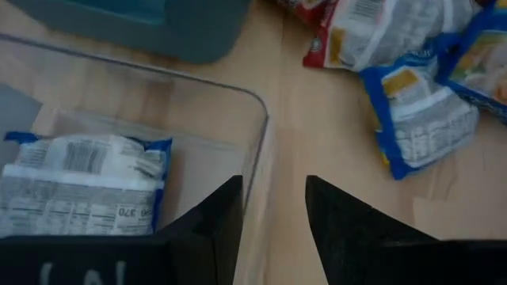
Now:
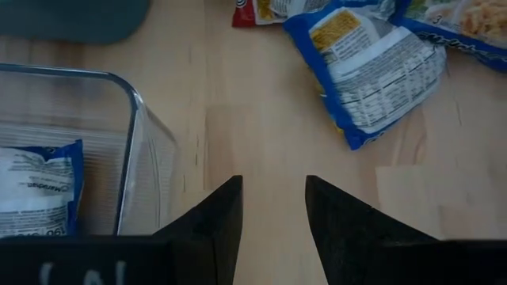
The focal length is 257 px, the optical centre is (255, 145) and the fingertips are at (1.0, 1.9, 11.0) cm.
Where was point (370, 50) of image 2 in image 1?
[425, 101]
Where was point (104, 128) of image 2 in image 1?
[186, 132]
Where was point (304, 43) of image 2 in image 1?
[374, 88]
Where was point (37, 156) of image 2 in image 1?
[139, 146]
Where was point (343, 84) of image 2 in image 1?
[400, 124]
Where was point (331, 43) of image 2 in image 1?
[396, 91]
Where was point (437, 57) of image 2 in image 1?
[473, 114]
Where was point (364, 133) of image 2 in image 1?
[409, 167]
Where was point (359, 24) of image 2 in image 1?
[417, 80]
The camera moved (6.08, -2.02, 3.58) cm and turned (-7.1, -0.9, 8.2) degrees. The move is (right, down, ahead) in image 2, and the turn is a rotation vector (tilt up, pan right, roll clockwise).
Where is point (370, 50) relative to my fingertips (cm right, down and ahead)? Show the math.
Match in image 1: (425, 101)
Lens distortion: small
Corrected for the turn = (425, 101) rotated by (7.1, 0.9, -8.2) degrees = (426, 41)
Disparity in x = 426 − 370 = 56 px
Pixels from centre = 426 − 255 = 171 px
Depth = (focal length × move right − pixels from centre × move ahead) ÷ disparity = (257 × 6.08 − 171 × 3.58) ÷ 56 = (1562.56 − 612.18) ÷ 56 = 950.38 ÷ 56 = 17.0 cm
Right of the camera = (x − centre x) × depth ÷ focal length = (370 − 255) × 17.0 ÷ 257 = 7.6 cm
Down from the camera = (y − centre y) × depth ÷ focal length = (50 − 145) × 17.0 ÷ 257 = -6.3 cm
Offset = (right, down, depth) − fingertips = (7.6, -6.3, 17.0) − (1.0, 1.9, 11.0) = (6.6, -8.2, 6.0) cm
If I closed now, would that point be between the fingertips? no
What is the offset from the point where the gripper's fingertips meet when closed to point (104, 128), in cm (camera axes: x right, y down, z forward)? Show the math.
Match in image 1: (186, 132)
Lens distortion: small
Corrected for the turn = (186, 132) rotated by (7.1, 0.9, -8.2) degrees = (186, 110)
Disparity in x = 186 − 104 = 82 px
Pixels from centre = 186 − 255 = -69 px
Depth = (focal length × move right − pixels from centre × move ahead) ÷ disparity = (257 × 6.08 − (-69) × 3.58) ÷ 82 = (1562.56 − (-247.02)) ÷ 82 = 1809.58 ÷ 82 = 22.1 cm
Right of the camera = (x − centre x) × depth ÷ focal length = (104 − 255) × 22.1 ÷ 257 = -13.0 cm
Down from the camera = (y − centre y) × depth ÷ focal length = (128 − 145) × 22.1 ÷ 257 = -1.5 cm
Offset = (right, down, depth) − fingertips = (-13.0, -1.5, 22.1) − (1.0, 1.9, 11.0) = (-14.0, -3.4, 11.1) cm
If I closed now, would that point be between the fingertips? no
